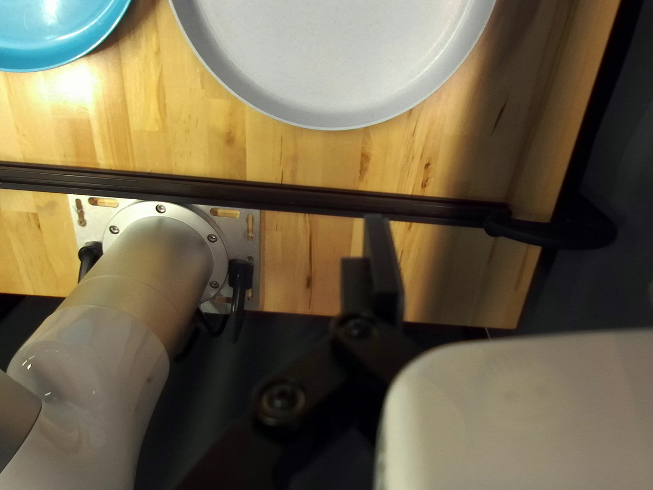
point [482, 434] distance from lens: 6.6cm
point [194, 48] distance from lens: 37.8cm
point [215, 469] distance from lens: 8.4cm
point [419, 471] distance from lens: 6.3cm
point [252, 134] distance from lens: 43.6cm
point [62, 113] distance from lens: 43.3cm
